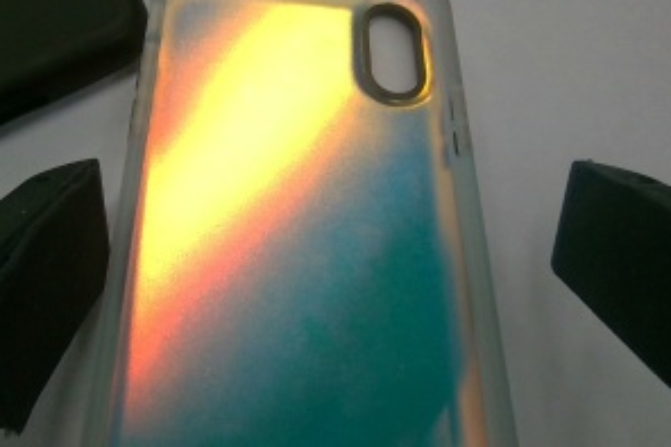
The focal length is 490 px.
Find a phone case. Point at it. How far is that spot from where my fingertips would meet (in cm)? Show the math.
Where the fingertips would meet: at (323, 203), depth ≈ 11.2 cm
Phone case: at (298, 232), depth ≈ 10.4 cm
Ahead = object depth - fingertip depth = 10.4 - 11.2 = -0.8 cm
Right of the fingertips ≈ -0.6 cm
Down from the fingertips ≈ 0.6 cm
Distance = √(ahead² + right² + down²) = √((-0.8)² + (-0.6)² + 0.6²) = 1.2 cm
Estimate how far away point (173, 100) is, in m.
0.113
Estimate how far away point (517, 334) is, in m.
0.102
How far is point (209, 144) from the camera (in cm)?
11.0
